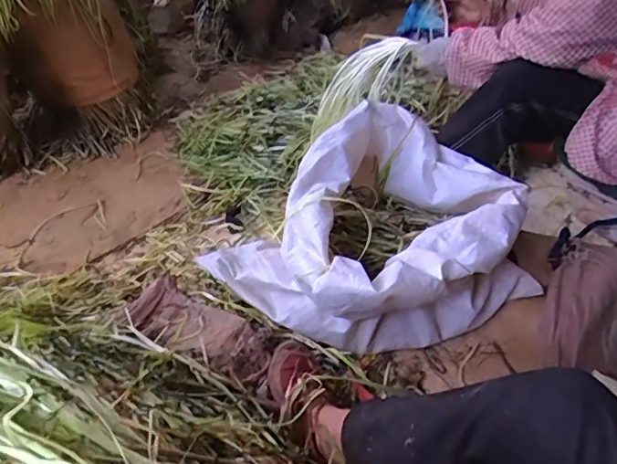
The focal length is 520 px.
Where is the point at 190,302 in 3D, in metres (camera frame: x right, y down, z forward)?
(-0.217, 0.130, 0.951)

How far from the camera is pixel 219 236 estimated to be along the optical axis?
1145 mm

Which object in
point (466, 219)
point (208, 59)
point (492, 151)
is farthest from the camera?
point (208, 59)

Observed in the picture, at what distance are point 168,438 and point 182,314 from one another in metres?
0.394

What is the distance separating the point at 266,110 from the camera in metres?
1.519

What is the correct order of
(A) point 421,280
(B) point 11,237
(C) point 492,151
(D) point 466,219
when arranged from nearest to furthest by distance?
(A) point 421,280 → (D) point 466,219 → (C) point 492,151 → (B) point 11,237

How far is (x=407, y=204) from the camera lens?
105.4 cm

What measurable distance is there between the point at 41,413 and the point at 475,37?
3.122 feet

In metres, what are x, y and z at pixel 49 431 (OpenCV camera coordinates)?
(-0.239, 0.184, 0.478)

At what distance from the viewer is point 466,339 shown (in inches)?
35.65

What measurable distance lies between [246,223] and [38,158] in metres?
0.664

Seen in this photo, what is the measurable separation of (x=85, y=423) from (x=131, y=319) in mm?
446

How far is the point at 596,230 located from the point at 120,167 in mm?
1161

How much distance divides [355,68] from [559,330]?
696 mm

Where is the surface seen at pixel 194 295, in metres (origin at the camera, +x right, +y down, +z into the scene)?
(-0.212, 0.118, 0.966)

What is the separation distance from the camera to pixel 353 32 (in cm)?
213.9

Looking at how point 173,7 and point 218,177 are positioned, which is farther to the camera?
point 173,7

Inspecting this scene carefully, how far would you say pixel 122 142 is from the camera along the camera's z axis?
4.892 ft

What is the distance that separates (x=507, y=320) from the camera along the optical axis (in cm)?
91.3

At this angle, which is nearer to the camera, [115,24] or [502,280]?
[502,280]

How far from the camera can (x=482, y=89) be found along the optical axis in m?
0.983

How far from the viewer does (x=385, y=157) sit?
1047 mm

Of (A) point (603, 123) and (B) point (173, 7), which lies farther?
(B) point (173, 7)
